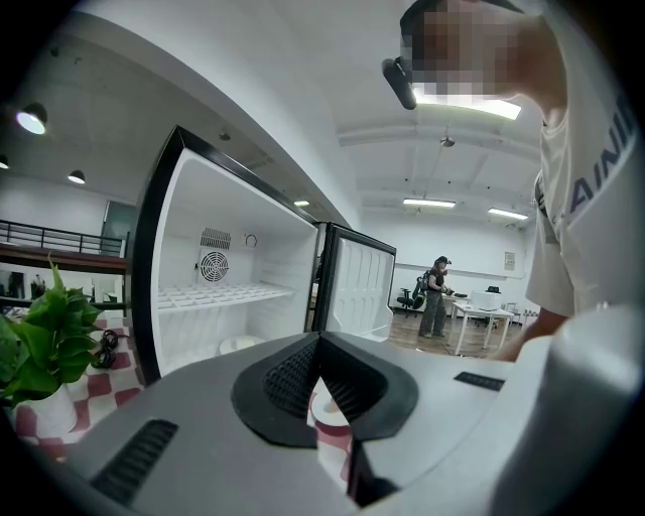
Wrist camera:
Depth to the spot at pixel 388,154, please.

Looks like 101.0 in.

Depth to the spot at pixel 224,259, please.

Looks like 15.4 in.

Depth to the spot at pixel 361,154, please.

Looks like 107.4 in.

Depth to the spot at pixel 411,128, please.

Looks like 72.1 in.

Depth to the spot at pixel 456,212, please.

Looks like 137.8 in.

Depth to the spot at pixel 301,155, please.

Looks like 61.9 in.

